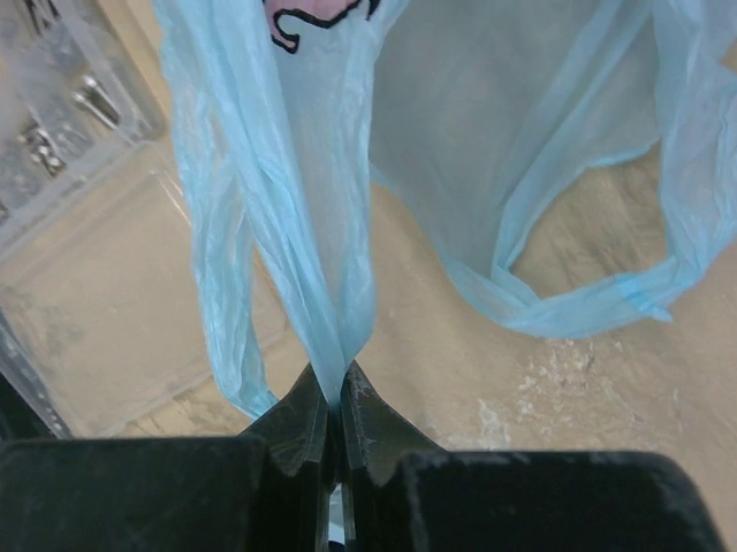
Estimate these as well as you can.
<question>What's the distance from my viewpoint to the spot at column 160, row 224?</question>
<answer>~12.2 inches.</answer>
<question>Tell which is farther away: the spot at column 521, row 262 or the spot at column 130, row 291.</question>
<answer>The spot at column 130, row 291.</answer>
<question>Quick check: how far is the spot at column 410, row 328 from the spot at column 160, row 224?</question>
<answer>~6.6 inches.</answer>
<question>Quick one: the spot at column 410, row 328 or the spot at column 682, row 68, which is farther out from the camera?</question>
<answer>The spot at column 410, row 328.</answer>
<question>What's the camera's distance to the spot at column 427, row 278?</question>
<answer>~11.0 inches.</answer>
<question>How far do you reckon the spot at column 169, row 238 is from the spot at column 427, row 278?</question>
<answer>~6.4 inches.</answer>
